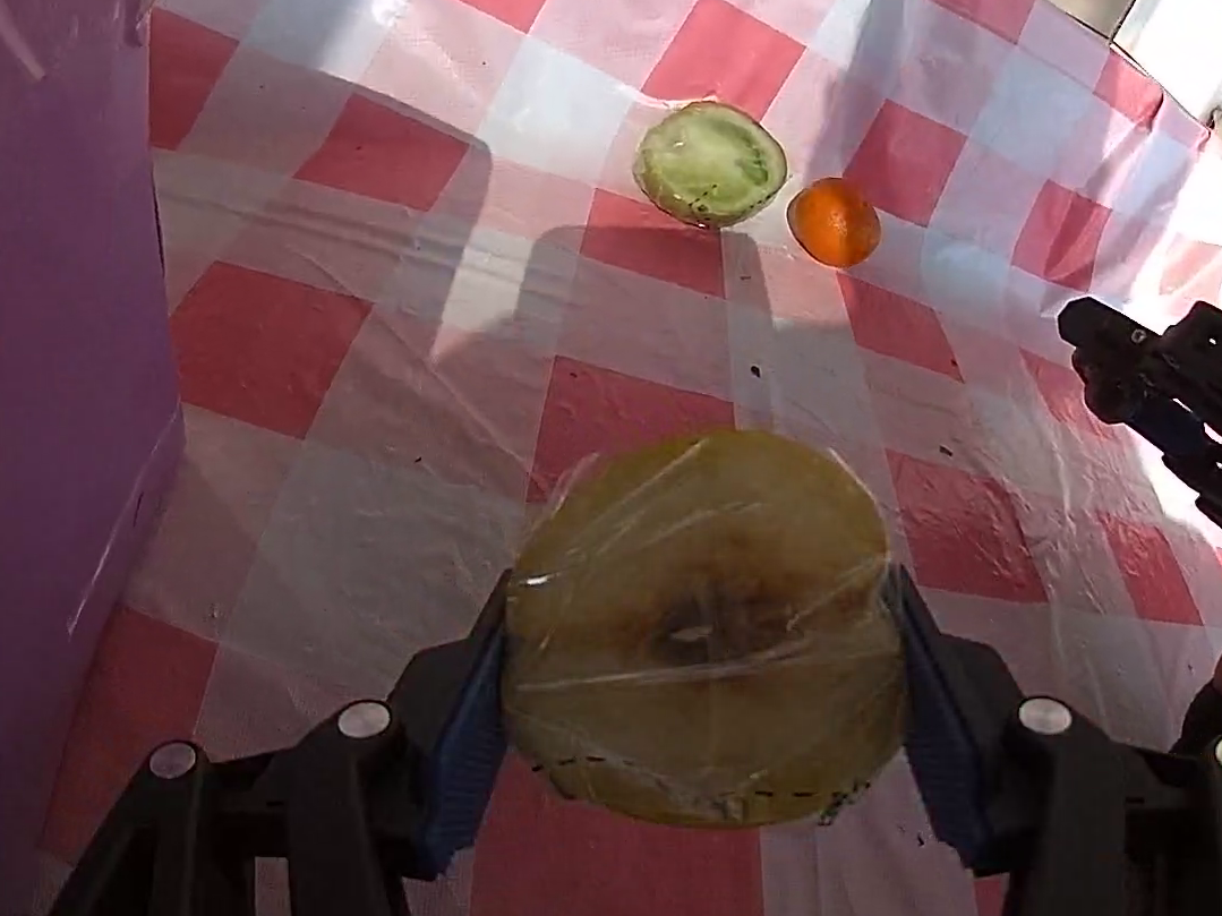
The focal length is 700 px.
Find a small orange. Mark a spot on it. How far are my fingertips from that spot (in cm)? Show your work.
Where the fingertips would meet: pixel (708, 594), depth ≈ 13.1 cm
Small orange: pixel (834, 220), depth ≈ 29.5 cm
Forward = object depth − fingertip depth = 29.5 − 13.1 = 16.4 cm
Right of the fingertips ≈ 5.5 cm
Down from the fingertips ≈ -11.9 cm
Straight-line distance = √(forward² + right² + down²) = √(16.4² + 5.5² + (-11.9)²) = 21.0 cm
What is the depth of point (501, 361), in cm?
18.9
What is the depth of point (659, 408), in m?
0.202
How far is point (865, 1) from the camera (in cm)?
27.0
